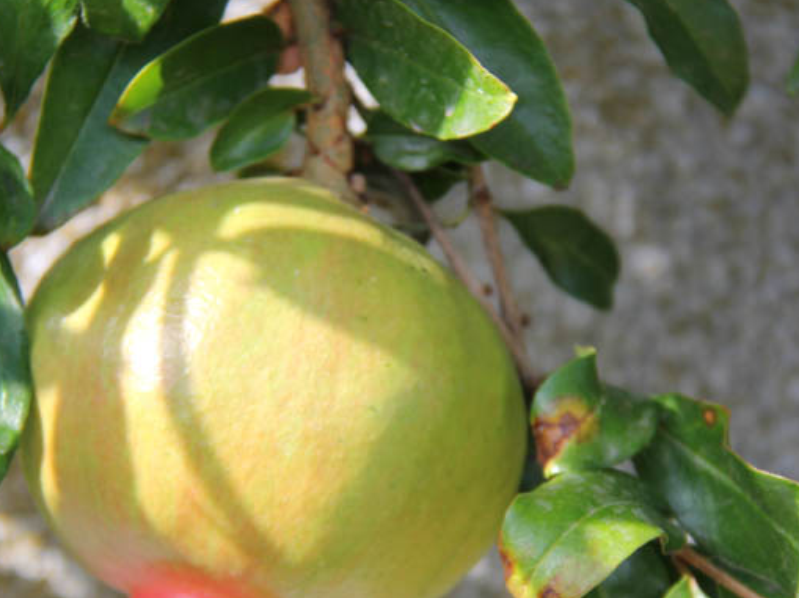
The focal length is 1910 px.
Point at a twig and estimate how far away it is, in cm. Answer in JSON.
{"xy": [466, 278], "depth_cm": 27.5}
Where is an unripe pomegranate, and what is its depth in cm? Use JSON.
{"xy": [259, 443], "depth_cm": 24.1}
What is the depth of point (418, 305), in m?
0.25
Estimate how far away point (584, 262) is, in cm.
31.6
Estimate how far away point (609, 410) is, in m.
0.26
